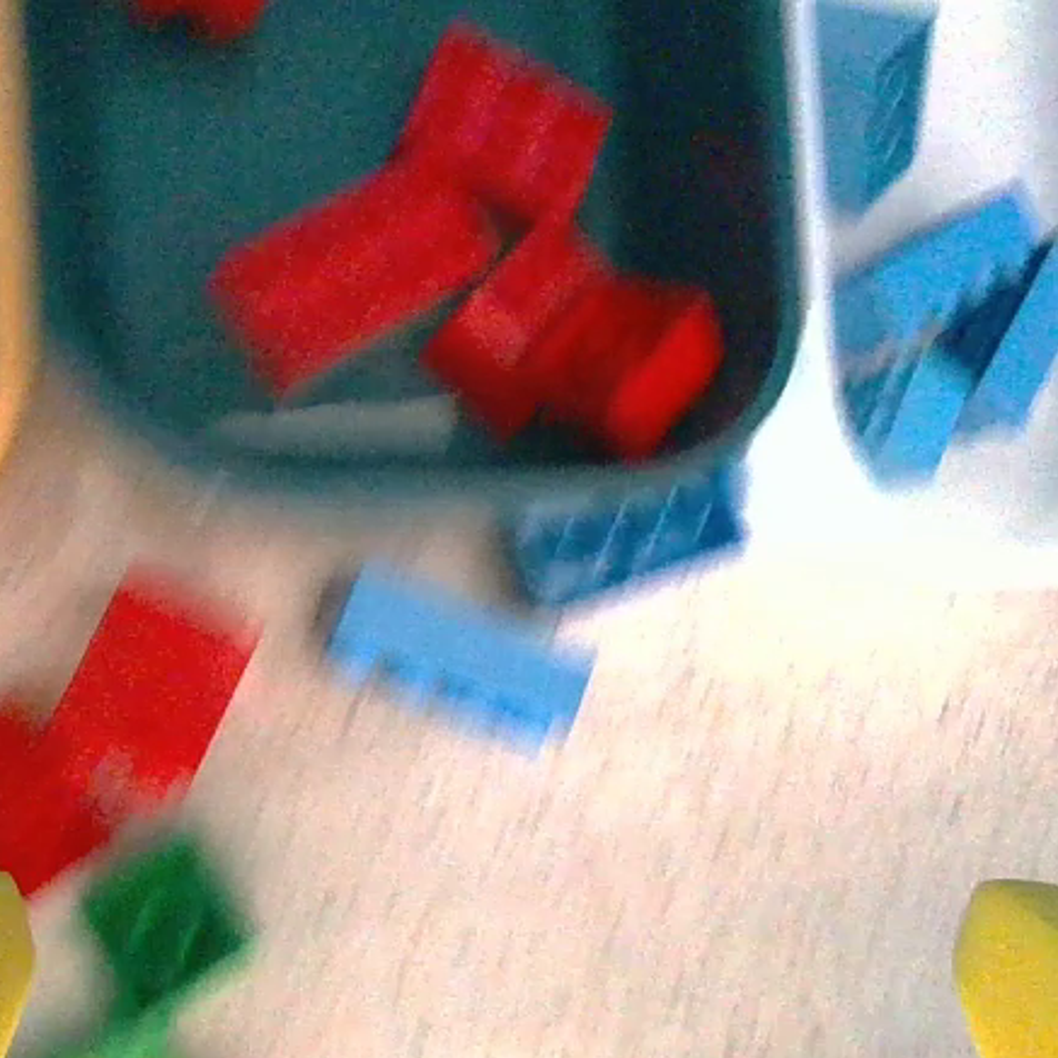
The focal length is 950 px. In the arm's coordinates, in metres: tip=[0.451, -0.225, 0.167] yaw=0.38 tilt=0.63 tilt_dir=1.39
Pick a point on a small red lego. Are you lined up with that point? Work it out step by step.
Small red lego: at (134, 720)
Going straight down, the gripper lands at: (272, 745)
Gap right in the image ≈ -0.033 m
Gap up in the image ≈ 0.010 m
Image right, in the arm's axes = (cos(yaw), sin(yaw)) = (cos(0.38), sin(0.38)) = (0.929, 0.371)
Image up, in the arm's axes = (-sin(yaw), cos(yaw)) = (-0.371, 0.929)
Move = gap right · image right + gap up · image up = -0.033 · (0.929, 0.371) + 0.010 · (-0.371, 0.929) = (-0.034, -0.003) m
New position = tip + move = (0.451, -0.225) + (-0.034, -0.003) = (0.417, -0.228) m
Length of the move = √((-0.034)² + (-0.003)²) = 0.034 m
Lined up (within 0.02 m)? 0.034 ≥ 0.02, so no
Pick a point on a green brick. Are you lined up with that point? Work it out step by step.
Green brick: at (168, 926)
Going straight down, the gripper lands at: (272, 745)
Gap right in the image ≈ -0.025 m
Gap up in the image ≈ -0.036 m
Image right, in the arm's axes = (cos(yaw), sin(yaw)) = (cos(0.38), sin(0.38)) = (0.929, 0.371)
Image up, in the arm's axes = (-sin(yaw), cos(yaw)) = (-0.371, 0.929)
Move = gap right · image right + gap up · image up = -0.025 · (0.929, 0.371) + (-0.036) · (-0.371, 0.929) = (-0.010, -0.043) m
New position = tip + move = (0.451, -0.225) + (-0.010, -0.043) = (0.441, -0.268) m
Length of the move = √((-0.010)² + (-0.043)²) = 0.044 m
Lined up (within 0.02 m)? 0.044 ≥ 0.02, so no
